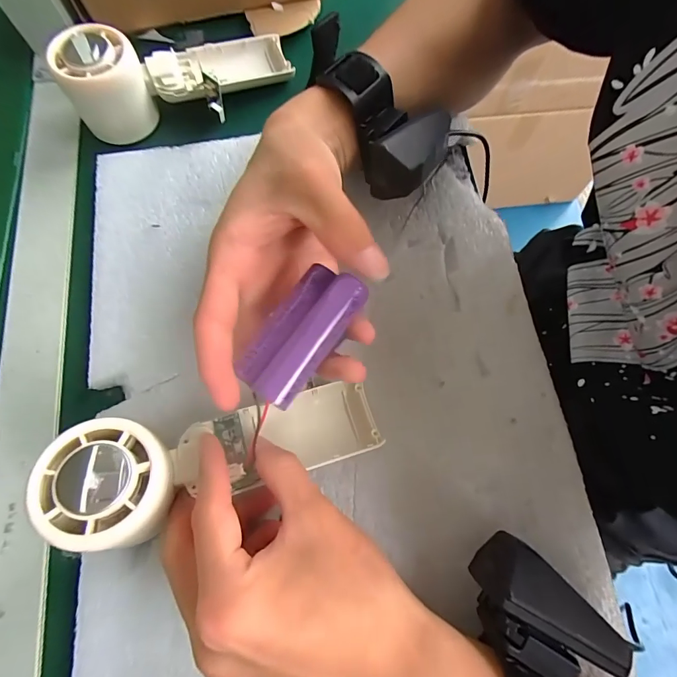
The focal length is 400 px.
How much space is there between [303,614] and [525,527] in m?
0.136

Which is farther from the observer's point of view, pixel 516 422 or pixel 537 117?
pixel 537 117

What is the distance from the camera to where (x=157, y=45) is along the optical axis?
1.117ft

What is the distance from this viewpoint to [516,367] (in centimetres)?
24.3

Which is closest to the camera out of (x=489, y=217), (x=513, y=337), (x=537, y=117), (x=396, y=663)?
(x=396, y=663)

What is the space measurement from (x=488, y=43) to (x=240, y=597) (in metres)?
0.347

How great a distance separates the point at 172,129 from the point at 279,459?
0.904ft

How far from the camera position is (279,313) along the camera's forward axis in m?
0.182

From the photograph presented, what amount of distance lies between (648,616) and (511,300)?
1.016 metres

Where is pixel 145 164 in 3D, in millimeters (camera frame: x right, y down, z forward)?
(-143, -128, 292)

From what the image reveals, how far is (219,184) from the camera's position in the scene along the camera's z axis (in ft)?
0.941

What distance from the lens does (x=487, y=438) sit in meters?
0.230

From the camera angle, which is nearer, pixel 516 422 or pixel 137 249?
pixel 516 422

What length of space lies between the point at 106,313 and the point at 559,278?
0.385m

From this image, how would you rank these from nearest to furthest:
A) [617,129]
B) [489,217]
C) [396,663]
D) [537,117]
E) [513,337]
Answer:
[396,663]
[617,129]
[513,337]
[489,217]
[537,117]

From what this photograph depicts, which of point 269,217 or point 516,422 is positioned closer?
point 269,217

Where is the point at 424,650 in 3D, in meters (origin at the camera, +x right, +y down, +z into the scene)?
(0.033, 0.119, 0.152)

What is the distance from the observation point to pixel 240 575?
0.150 m

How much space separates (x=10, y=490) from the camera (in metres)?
0.236

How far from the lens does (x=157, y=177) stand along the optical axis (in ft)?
0.946

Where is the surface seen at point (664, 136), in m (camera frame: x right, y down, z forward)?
(0.153, -0.095, 0.186)

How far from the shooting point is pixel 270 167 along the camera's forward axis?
7.19 inches

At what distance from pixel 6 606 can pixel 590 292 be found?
43.8 centimetres
